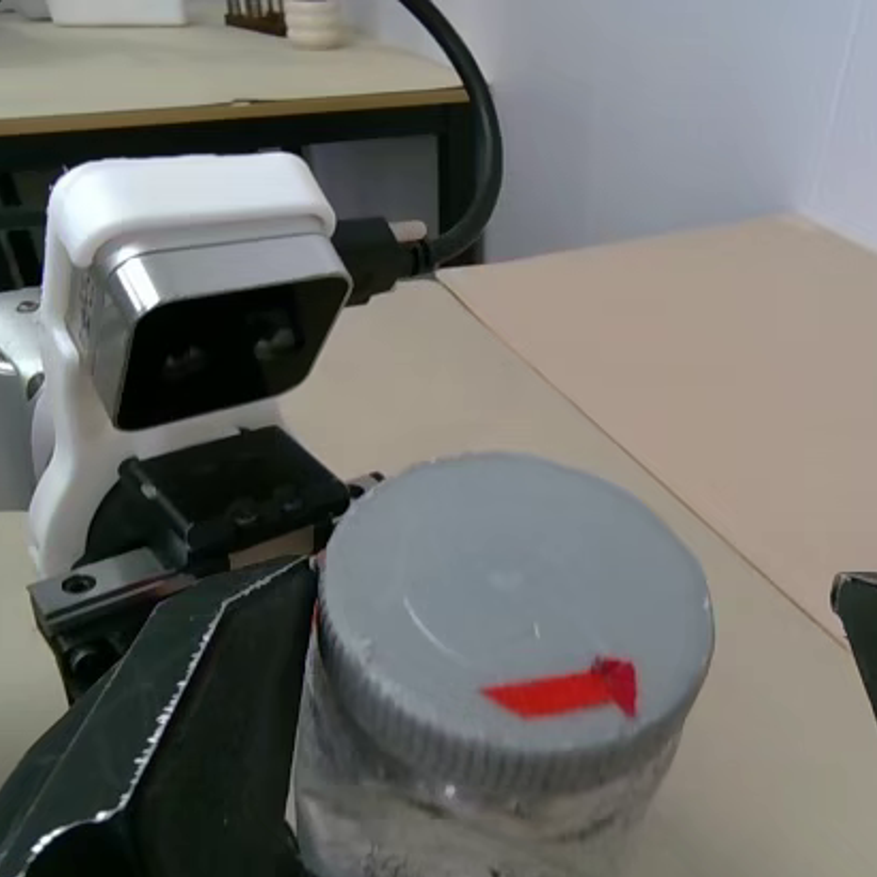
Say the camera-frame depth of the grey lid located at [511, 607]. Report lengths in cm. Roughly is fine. Somewhere near 9 cm.
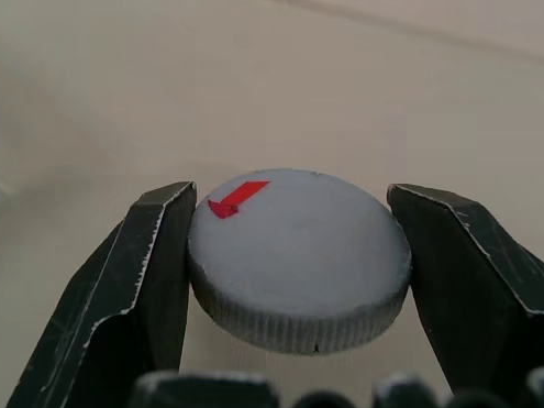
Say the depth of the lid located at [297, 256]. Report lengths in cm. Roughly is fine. Somewhere near 8 cm.
